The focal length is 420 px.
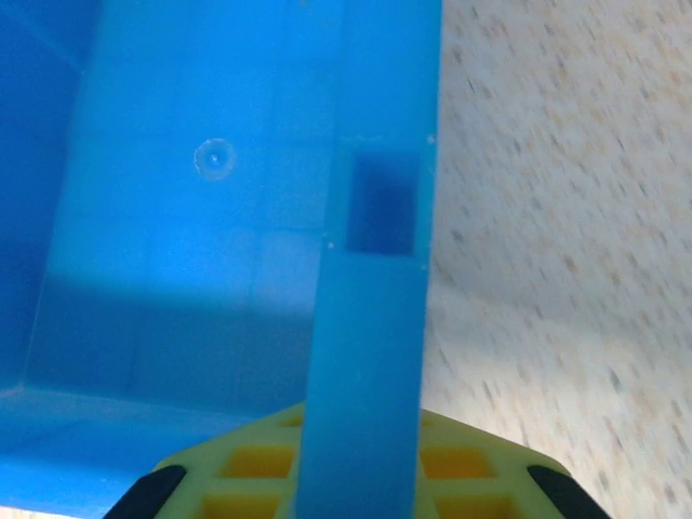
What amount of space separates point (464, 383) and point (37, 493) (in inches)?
5.05

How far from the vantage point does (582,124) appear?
15.4 centimetres

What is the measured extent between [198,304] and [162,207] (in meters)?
0.042

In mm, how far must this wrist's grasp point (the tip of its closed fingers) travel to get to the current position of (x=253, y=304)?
75

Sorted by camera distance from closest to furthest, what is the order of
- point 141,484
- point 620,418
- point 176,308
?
1. point 141,484
2. point 620,418
3. point 176,308

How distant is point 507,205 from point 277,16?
0.394ft

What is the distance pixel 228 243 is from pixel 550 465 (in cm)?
12.9

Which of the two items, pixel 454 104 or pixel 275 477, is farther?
pixel 454 104

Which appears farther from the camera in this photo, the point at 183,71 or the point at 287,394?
the point at 183,71

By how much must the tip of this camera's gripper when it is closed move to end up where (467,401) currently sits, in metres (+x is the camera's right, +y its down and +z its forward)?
(0.039, 0.012, 0.050)

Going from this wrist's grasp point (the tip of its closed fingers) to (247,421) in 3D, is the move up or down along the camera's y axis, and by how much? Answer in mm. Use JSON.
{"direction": "down", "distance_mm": 21}

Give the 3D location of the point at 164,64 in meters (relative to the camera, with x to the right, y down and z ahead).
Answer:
(-0.076, -0.083, 0.175)

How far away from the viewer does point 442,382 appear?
0.145m

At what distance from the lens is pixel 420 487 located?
0.184ft

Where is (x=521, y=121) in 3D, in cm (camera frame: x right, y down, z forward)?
(6.5, -5.3, 15.6)

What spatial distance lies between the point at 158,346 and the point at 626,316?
0.167 m

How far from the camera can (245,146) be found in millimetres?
165

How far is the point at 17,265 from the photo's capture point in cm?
15.9

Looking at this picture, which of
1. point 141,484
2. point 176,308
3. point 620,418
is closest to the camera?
point 141,484

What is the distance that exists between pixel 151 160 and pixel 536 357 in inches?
6.41

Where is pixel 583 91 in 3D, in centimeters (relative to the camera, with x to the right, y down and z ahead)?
(8.8, -6.4, 15.6)

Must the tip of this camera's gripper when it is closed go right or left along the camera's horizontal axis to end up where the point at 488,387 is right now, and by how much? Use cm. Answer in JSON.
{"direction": "right", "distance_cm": 4.6}

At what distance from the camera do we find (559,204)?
150 millimetres

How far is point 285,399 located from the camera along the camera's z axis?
0.487 feet

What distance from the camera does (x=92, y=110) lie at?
0.175 meters

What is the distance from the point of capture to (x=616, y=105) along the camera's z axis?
15.4 centimetres

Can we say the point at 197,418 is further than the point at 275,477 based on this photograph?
Yes
